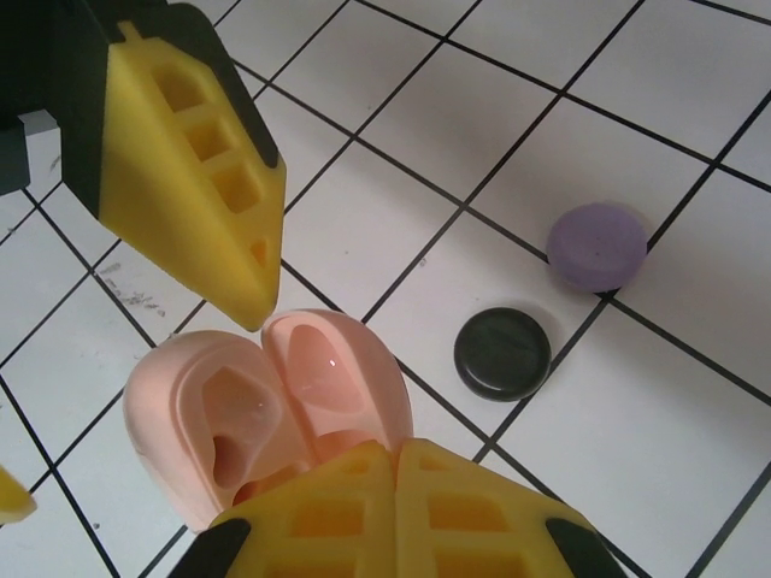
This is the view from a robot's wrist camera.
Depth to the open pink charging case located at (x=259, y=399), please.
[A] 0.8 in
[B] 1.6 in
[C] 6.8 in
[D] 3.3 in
D
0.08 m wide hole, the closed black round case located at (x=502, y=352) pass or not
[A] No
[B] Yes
B
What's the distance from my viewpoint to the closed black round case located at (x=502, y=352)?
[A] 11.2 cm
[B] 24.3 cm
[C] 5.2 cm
B
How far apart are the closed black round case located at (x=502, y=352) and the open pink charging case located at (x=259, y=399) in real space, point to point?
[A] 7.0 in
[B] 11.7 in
A
